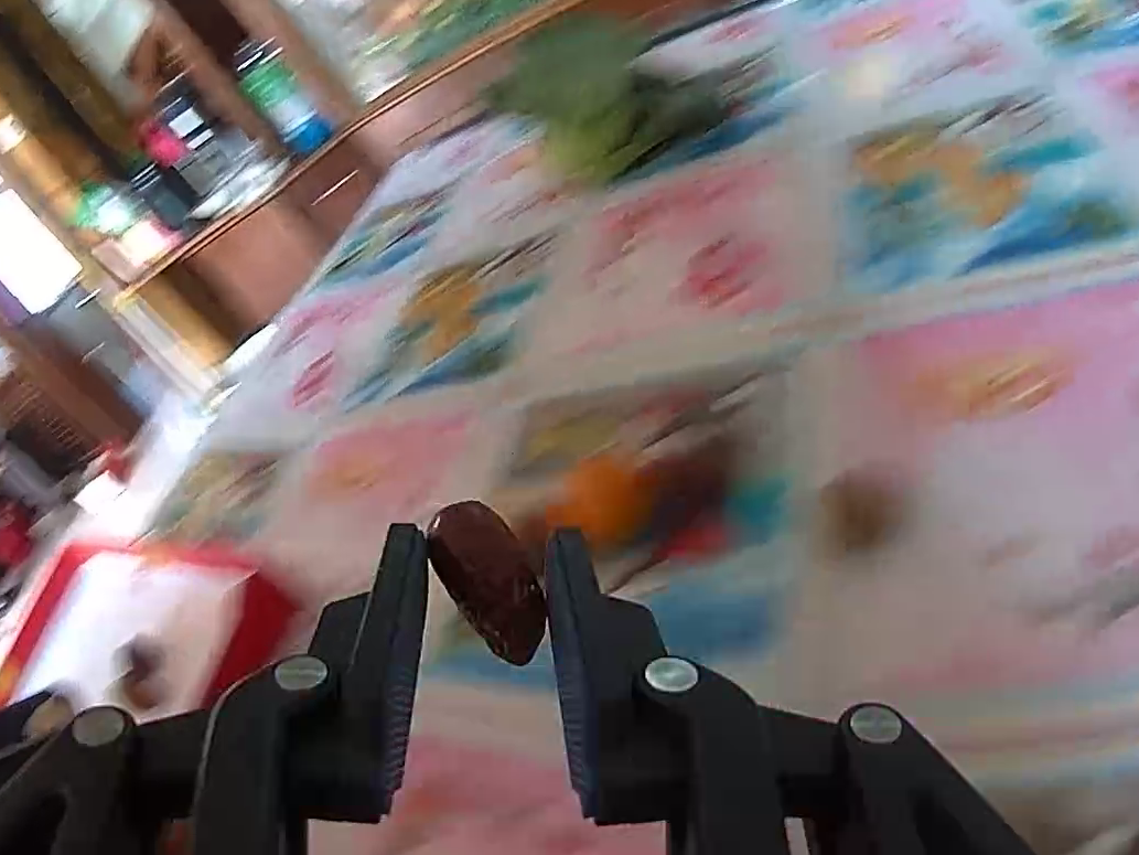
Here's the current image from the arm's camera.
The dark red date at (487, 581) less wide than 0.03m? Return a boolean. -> True
